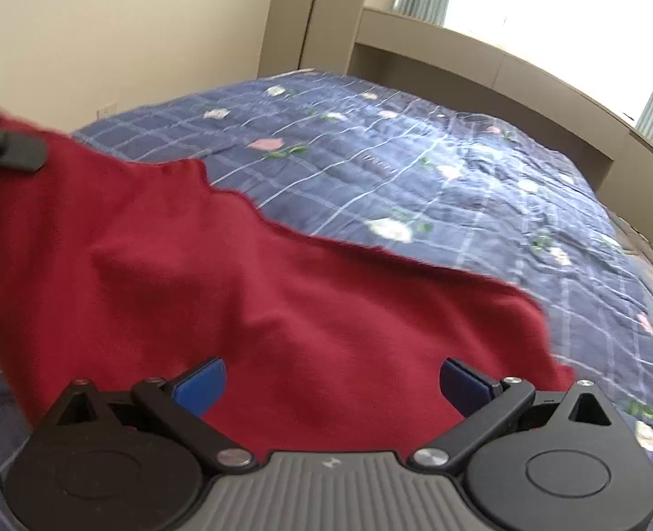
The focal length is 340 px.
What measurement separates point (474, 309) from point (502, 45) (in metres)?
2.118

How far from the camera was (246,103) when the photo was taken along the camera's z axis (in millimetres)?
593

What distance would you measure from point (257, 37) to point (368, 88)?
42.17 inches

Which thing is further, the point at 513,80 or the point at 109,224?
the point at 513,80

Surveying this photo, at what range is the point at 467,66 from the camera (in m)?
1.207

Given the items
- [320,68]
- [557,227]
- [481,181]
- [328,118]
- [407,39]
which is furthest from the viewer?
[320,68]

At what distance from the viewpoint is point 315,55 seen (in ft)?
4.923

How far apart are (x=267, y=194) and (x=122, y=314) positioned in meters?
0.212

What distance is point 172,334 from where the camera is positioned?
0.576ft

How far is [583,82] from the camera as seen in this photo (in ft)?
4.408

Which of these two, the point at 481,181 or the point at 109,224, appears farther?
the point at 481,181

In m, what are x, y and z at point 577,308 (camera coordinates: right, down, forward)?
(0.280, 0.045, 0.296)

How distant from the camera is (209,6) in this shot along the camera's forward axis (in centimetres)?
113.4

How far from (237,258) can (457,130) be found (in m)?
0.777

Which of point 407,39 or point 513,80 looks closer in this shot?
point 513,80

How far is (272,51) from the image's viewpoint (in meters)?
1.585

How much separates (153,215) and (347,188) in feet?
0.741

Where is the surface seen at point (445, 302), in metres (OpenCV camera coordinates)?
(0.086, 0.026, 0.232)

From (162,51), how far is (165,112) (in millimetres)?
978

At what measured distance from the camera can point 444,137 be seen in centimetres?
69.8

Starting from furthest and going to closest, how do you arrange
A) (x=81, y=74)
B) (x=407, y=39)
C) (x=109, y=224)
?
(x=407, y=39) → (x=81, y=74) → (x=109, y=224)

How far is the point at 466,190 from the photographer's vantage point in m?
0.464

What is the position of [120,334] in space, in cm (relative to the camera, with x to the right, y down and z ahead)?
(-12.2, 3.9, 16.8)
